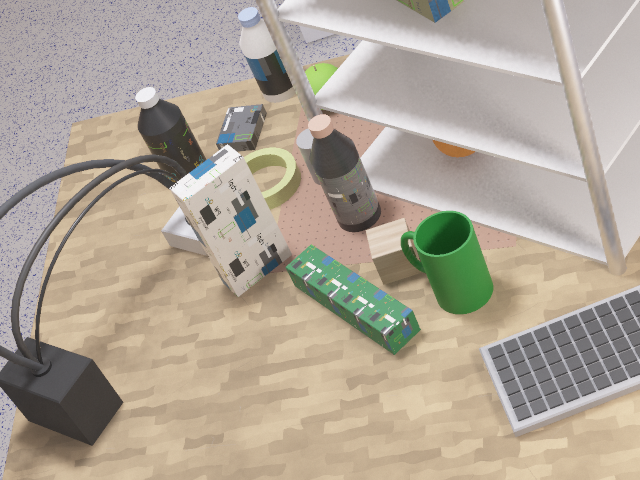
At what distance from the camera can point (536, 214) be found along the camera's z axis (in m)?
1.72

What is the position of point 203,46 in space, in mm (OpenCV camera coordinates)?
(-282, -469, 3278)

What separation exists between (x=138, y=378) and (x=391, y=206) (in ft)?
1.33

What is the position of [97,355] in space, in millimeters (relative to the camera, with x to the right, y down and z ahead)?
(-297, 154, 1808)

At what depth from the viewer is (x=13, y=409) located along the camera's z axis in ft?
8.75

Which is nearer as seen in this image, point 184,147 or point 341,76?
point 341,76

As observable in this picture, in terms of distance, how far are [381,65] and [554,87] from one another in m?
0.25

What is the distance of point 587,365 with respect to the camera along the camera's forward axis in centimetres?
153.2

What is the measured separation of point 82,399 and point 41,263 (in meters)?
1.31

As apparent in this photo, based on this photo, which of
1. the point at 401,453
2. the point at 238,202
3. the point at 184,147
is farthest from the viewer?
the point at 184,147

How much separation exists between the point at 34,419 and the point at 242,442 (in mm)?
297

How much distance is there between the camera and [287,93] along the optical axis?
2.04 meters

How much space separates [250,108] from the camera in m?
2.02

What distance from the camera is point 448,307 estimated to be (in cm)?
165.6

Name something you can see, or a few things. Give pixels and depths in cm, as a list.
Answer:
- block (391,251): 169.1 cm

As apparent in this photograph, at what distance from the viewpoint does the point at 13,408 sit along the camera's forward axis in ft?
8.76

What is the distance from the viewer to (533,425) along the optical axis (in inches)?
59.29

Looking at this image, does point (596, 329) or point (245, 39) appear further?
point (245, 39)
